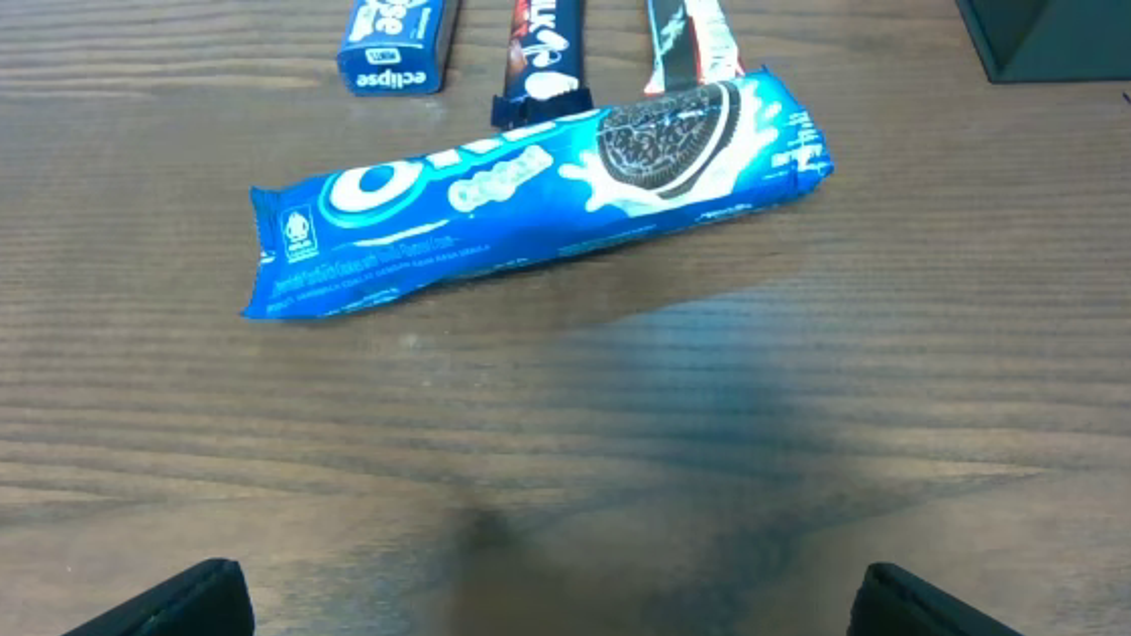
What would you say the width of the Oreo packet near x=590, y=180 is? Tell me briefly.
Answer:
For the Oreo packet near x=590, y=180, the width is 4.0 cm.
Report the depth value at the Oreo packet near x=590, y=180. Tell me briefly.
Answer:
The Oreo packet near x=590, y=180 appears at a camera distance of 19.3 cm.
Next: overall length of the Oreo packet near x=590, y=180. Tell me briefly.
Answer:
A ruler laid along the Oreo packet near x=590, y=180 would read about 17.0 cm.
